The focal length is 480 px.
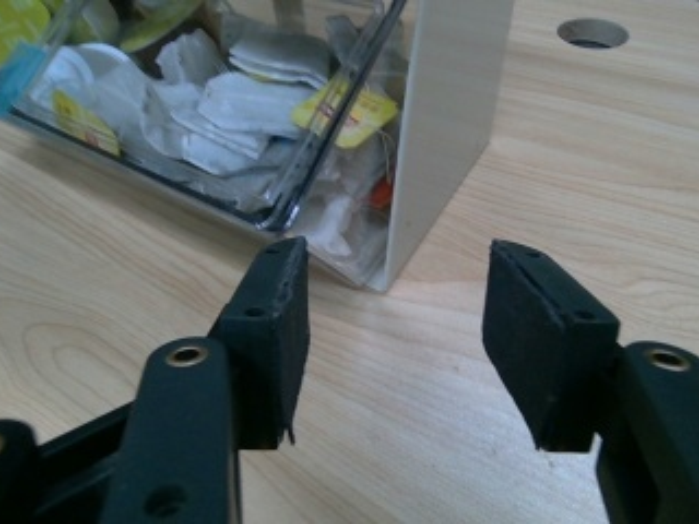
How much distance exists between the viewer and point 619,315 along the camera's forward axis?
193mm

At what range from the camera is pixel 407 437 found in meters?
0.169

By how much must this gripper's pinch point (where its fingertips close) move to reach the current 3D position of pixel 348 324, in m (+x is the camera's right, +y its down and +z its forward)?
(-0.012, 0.020, 0.090)

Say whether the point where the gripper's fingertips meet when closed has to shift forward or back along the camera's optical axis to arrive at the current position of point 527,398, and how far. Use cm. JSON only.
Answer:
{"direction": "back", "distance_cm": 2.8}

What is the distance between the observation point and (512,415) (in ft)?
0.562

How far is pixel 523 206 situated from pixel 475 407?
0.365 ft

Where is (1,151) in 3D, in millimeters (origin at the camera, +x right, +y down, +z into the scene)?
(-224, -71, 308)

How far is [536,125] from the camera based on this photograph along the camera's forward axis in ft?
0.916

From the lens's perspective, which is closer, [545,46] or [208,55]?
[208,55]

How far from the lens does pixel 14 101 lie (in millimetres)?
173

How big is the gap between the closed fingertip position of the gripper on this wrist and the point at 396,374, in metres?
0.083

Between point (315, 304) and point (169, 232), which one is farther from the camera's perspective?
point (169, 232)

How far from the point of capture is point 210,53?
0.206 metres

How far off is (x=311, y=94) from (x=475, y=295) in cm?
10.8

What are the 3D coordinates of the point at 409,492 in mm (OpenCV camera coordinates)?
(20, 77, 157)

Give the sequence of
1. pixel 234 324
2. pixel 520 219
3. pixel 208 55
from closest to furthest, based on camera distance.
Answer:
pixel 234 324 → pixel 208 55 → pixel 520 219

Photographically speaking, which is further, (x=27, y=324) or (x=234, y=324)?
(x=27, y=324)

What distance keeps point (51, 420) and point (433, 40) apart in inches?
7.82

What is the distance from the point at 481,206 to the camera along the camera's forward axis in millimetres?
240

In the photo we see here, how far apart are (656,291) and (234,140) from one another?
7.22 inches

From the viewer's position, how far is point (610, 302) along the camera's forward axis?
19.8 cm

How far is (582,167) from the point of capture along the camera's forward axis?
0.253 m

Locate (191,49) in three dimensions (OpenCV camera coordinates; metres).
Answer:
(-0.066, -0.089, 0.200)

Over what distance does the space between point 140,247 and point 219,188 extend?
95mm

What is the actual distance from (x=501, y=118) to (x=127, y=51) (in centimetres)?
20.8

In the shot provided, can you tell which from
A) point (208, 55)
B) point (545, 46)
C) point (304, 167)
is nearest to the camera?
point (304, 167)

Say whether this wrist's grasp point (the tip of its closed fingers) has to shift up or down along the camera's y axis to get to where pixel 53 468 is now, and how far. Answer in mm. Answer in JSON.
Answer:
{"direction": "down", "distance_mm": 20}
